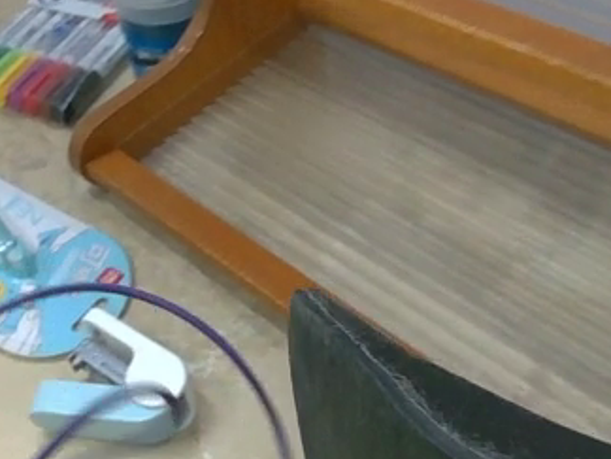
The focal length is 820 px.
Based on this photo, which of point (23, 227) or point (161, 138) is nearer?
point (23, 227)

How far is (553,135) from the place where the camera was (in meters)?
0.441

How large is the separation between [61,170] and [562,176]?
0.259 m

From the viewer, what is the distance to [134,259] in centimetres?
40.8

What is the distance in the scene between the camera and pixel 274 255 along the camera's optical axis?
1.227ft

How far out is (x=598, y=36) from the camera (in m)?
0.271

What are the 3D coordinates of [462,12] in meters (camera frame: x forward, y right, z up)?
(0.260, 0.045, 0.065)

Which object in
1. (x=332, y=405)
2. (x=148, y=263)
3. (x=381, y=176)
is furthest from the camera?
(x=381, y=176)

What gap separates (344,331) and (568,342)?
0.881ft

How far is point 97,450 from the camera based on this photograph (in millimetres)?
341

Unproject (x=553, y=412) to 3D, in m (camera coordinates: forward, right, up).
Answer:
(0.347, 0.093, -0.071)

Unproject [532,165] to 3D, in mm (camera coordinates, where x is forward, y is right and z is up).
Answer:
(431, 106, 31)

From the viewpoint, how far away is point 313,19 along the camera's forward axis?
502 mm

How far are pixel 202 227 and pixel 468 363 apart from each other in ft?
0.425

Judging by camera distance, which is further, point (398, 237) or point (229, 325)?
point (398, 237)

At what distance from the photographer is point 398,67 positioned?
1.577ft

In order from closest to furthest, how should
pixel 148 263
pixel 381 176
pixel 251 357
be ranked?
pixel 251 357 → pixel 148 263 → pixel 381 176

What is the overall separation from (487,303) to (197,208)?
0.137 metres

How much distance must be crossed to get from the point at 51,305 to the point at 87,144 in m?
0.086

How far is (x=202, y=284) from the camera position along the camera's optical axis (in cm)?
39.5

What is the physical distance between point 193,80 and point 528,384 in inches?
9.12

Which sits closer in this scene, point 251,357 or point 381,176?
point 251,357

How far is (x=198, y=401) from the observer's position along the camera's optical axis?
355 mm
